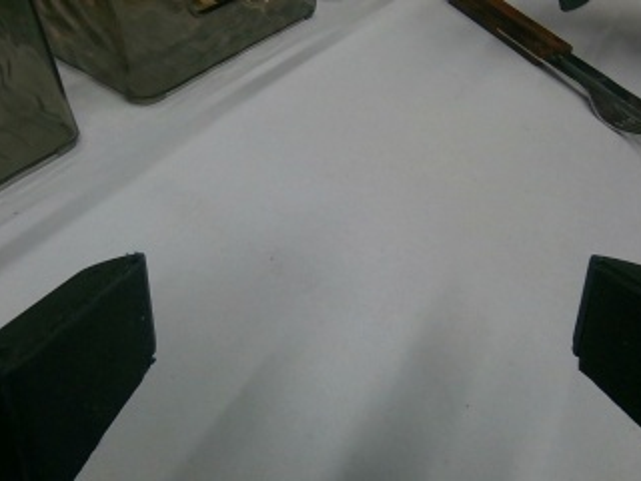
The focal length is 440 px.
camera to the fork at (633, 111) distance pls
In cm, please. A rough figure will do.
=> 25 centimeters
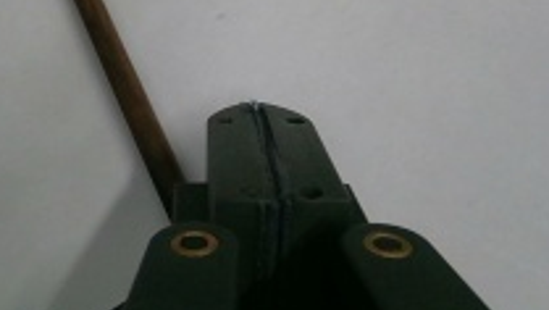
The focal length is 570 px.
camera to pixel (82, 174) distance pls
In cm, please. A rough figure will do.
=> 11 centimeters
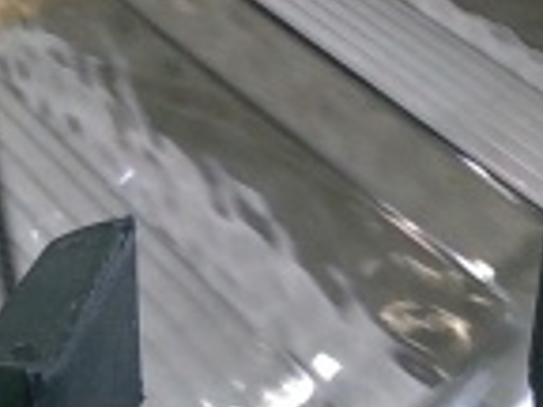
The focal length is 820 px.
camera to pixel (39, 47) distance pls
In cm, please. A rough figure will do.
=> 27 centimeters
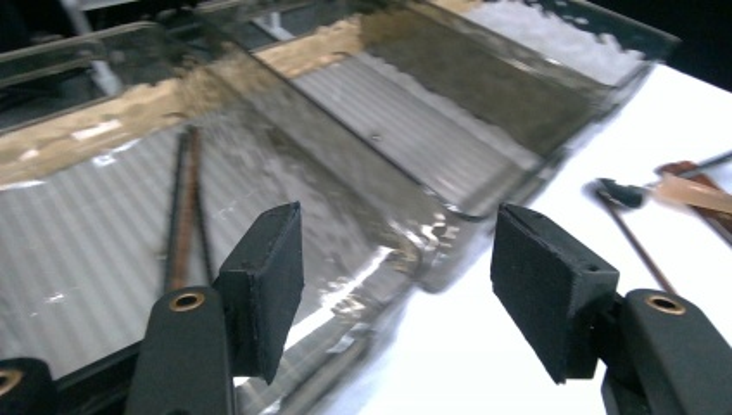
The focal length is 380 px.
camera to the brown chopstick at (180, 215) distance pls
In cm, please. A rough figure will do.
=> 24 centimeters
